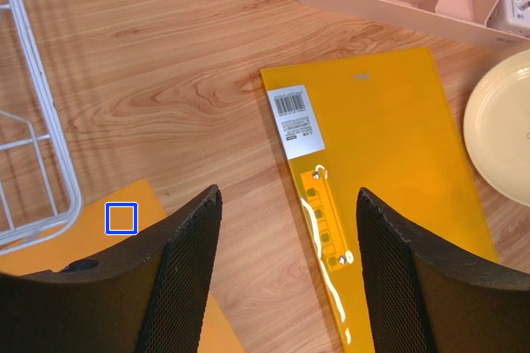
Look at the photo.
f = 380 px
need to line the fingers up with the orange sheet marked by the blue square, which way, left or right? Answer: left
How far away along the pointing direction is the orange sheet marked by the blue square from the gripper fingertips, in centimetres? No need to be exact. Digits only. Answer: 8
